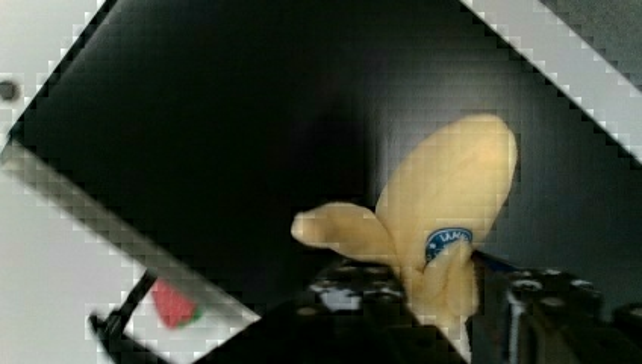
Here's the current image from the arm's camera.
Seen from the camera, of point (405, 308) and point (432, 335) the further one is point (405, 308).
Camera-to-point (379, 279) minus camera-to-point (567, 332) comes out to three centimetres.
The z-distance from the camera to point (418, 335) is nine centimetres.
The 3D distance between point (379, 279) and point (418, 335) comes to four centimetres.
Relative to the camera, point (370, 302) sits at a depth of eleven centimetres.
